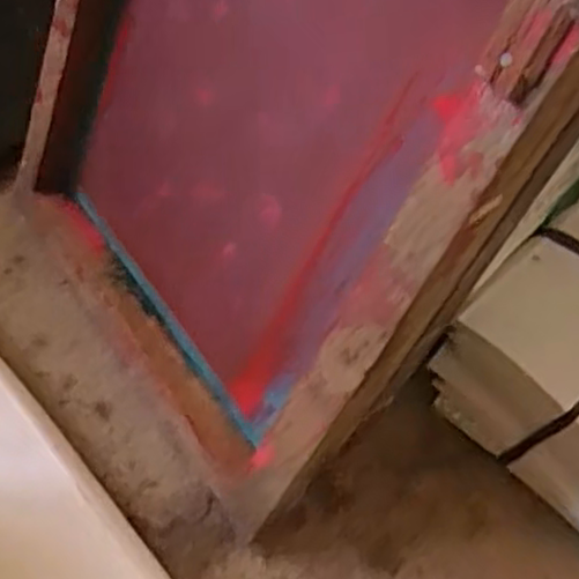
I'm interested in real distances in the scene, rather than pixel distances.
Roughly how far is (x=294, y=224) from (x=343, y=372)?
0.099m

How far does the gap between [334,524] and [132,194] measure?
11.59 inches

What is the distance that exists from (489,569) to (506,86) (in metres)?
0.404

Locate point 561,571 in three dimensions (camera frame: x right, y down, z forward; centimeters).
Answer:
(19.5, 19.5, 61.2)

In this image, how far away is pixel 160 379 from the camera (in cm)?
61.7

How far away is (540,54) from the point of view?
30.1 centimetres

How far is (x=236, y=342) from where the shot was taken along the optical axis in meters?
0.591

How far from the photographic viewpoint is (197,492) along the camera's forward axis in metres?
0.608

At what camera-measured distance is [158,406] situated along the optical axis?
625mm

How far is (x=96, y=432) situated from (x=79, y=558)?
0.326ft

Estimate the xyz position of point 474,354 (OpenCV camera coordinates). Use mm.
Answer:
(138, 45, 610)

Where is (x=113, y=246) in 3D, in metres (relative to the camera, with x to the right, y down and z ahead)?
(-0.146, -0.038, 0.669)

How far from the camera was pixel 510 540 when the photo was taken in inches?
24.38

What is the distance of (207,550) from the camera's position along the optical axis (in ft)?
1.932

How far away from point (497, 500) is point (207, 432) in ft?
0.731

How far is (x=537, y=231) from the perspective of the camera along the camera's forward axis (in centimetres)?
66.2

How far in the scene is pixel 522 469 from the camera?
62.7 cm
